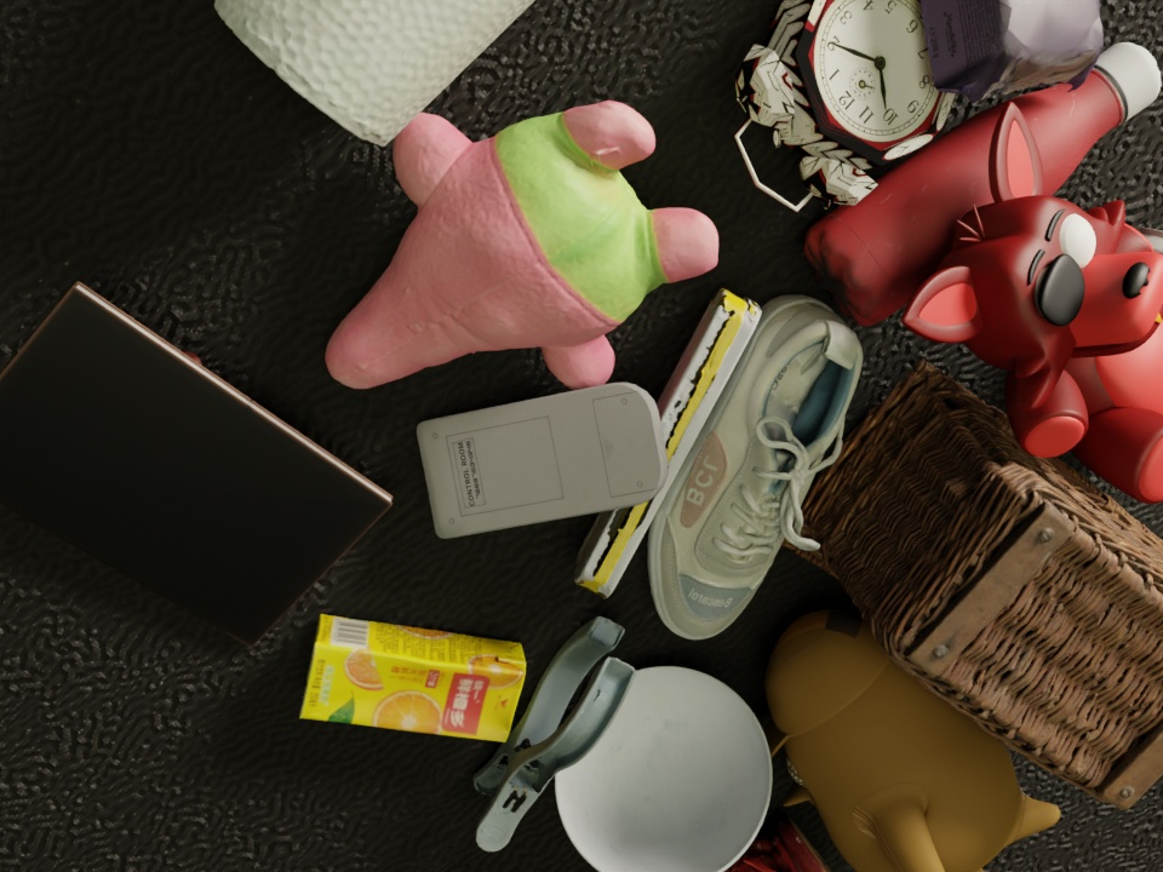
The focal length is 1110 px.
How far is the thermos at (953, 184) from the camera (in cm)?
68.5
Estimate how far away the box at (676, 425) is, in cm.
70.0
